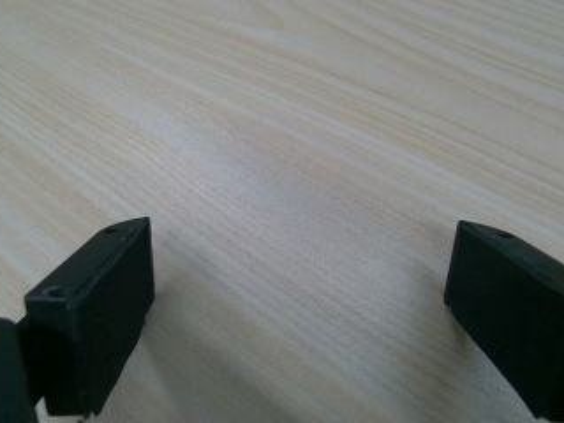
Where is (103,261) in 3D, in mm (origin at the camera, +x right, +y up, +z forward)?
(-32, -9, 66)

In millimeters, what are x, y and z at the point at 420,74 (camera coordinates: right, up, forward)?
(53, 52, 149)

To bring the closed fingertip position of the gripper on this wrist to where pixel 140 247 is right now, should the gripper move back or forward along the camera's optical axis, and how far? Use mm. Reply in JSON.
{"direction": "back", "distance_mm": 32}

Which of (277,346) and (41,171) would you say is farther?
(41,171)

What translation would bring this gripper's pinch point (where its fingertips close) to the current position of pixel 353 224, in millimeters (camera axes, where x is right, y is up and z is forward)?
(19, 5, 4)

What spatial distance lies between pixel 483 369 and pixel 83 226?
0.117 metres

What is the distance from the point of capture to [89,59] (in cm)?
14.6

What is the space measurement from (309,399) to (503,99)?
0.411ft

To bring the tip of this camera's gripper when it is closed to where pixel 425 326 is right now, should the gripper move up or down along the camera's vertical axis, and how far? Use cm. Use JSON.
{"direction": "down", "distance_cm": 2.2}

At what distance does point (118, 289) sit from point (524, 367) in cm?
7.4

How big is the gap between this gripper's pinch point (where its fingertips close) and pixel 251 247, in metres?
0.012

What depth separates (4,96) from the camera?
136 millimetres

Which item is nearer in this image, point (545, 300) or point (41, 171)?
point (545, 300)

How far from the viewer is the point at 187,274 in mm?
107

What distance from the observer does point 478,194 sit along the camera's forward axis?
124 millimetres

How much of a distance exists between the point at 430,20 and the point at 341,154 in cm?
8.4

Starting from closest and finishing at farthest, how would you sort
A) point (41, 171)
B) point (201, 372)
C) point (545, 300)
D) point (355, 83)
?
point (545, 300)
point (201, 372)
point (41, 171)
point (355, 83)

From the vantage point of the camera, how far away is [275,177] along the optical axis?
124mm

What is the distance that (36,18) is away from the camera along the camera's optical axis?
0.157 meters

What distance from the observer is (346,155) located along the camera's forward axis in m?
0.129

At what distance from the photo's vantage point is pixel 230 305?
0.339 feet

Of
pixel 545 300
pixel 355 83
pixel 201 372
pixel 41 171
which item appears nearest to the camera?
pixel 545 300

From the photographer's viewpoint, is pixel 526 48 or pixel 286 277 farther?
pixel 526 48

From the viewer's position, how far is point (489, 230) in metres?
0.086

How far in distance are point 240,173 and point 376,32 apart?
89 millimetres

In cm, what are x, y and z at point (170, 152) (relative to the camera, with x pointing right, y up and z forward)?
(-3.8, 2.0, 12.6)
